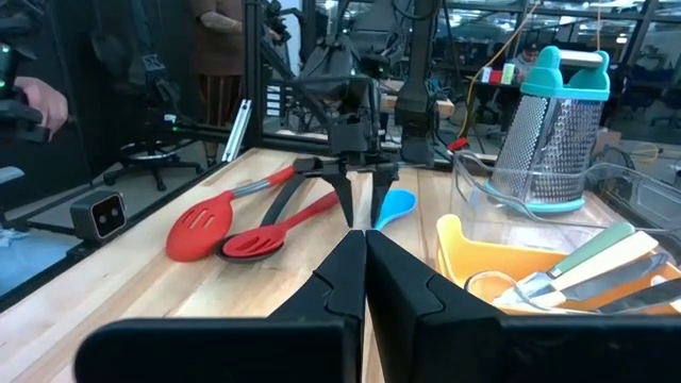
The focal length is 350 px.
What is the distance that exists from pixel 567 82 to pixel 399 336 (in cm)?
65.0

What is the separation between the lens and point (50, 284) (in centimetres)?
34.3

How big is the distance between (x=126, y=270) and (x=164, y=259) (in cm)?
3.9

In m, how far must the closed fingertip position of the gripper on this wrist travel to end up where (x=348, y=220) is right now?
0.36

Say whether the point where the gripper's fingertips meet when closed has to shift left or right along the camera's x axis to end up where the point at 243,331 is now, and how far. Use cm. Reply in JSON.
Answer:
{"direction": "left", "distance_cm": 2.0}

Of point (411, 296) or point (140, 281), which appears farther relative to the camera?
point (140, 281)

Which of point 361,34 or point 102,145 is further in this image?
point 102,145

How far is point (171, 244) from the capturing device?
0.40m

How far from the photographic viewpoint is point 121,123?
9.188 feet

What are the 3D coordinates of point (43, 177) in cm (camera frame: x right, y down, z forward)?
(-196.7, -9.8, 227.6)

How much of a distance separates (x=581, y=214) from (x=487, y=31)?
3480mm

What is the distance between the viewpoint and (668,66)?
3.49 metres

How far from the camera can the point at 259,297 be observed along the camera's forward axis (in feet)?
1.15

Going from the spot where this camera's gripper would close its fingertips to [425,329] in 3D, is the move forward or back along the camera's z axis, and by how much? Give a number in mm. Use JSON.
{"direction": "back", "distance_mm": 50}

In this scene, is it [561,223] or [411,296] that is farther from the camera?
[561,223]

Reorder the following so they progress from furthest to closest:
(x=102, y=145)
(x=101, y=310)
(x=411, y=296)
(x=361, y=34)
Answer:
1. (x=102, y=145)
2. (x=361, y=34)
3. (x=101, y=310)
4. (x=411, y=296)

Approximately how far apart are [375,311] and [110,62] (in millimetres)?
2965

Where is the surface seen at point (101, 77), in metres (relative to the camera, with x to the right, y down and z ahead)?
(-1.742, -0.843, 2.515)

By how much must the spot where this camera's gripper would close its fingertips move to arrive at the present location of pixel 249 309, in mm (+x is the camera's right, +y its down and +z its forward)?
(-97, 94, 223)

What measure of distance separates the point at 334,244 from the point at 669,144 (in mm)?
4868

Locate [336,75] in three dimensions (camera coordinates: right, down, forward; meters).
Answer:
(-0.002, -0.134, 0.396)

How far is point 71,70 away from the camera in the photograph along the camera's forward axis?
227.1 centimetres

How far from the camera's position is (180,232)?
0.41m

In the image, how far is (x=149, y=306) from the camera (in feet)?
1.07

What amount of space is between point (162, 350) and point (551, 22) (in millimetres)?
4394

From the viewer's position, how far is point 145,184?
2782 millimetres

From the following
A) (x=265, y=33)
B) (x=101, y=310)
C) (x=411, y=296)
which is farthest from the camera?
(x=265, y=33)
